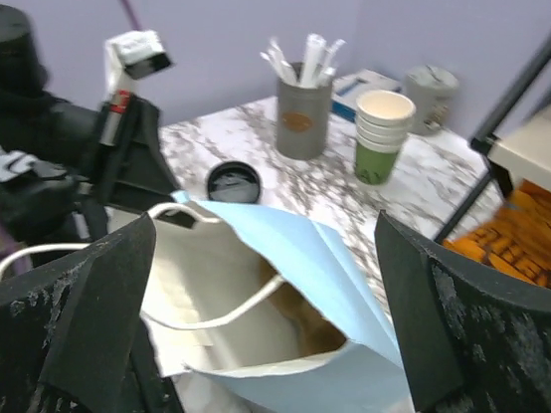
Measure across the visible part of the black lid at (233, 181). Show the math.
Physical span ≈ 8.9 cm
Opposite edges: (207, 180), (259, 183)
Span in the image = √((259 - 207)² + (183 - 180)²) = 52 px
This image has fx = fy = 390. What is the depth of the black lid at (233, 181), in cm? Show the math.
Distance from the camera = focal length × physical span / span in the image = 390 × 8.9 / 52 = 66.8 cm
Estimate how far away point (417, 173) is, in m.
0.743
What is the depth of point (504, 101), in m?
0.434
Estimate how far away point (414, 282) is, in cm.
10.7
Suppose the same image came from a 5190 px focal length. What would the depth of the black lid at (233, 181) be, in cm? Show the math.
Distance from the camera = focal length × physical span / span in the image = 5190 × 8.9 / 52 = 888.3 cm
